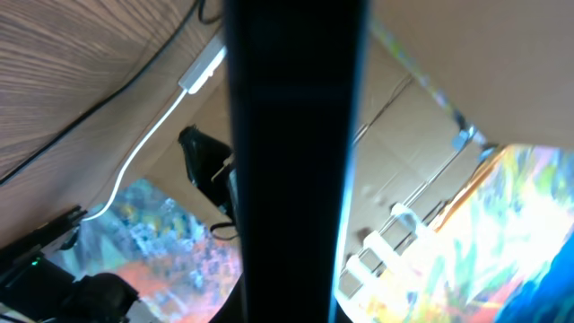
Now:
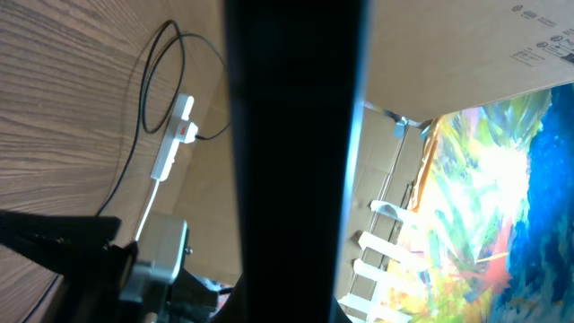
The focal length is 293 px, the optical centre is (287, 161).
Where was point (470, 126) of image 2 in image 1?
[534, 167]
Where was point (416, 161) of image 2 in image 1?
[461, 181]
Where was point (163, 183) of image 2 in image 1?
[189, 97]
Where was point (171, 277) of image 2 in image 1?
moved
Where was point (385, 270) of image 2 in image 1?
[377, 276]
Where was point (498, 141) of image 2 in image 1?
[555, 194]
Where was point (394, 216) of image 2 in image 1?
[411, 228]
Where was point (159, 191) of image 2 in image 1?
[179, 105]
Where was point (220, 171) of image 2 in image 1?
hidden
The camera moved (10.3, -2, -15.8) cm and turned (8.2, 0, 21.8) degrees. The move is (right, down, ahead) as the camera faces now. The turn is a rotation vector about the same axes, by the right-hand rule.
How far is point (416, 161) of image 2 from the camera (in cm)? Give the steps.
In image 1: (461, 181)
Lens distortion: small
Without the rotation = (461, 181) rotated by (-8.2, 0, -21.8) degrees = (464, 156)
Shift in x = 464 − 416 = 48 px
Pixels from centre = 464 − 287 = 177 px
Depth = (focal length × move right − pixels from centre × move ahead) ÷ shift = (293 × 10.3 − 177 × (-15.8)) ÷ 48 = (3017.9 − (-2796.6)) ÷ 48 = 5814.5 ÷ 48 = 121.1 cm
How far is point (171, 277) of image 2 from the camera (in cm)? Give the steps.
In image 1: it moved, so can't triangulate
Depth ≈ 17.2 cm
